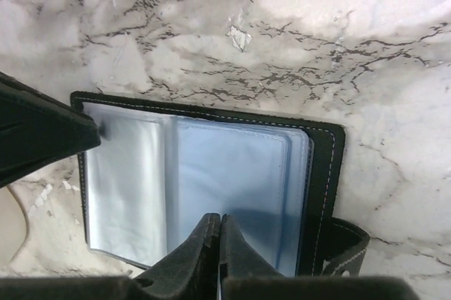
How far must the fingertips go to be at the card holder seen at <138, 179>? Use centimeters.
approx 6.0 centimetres
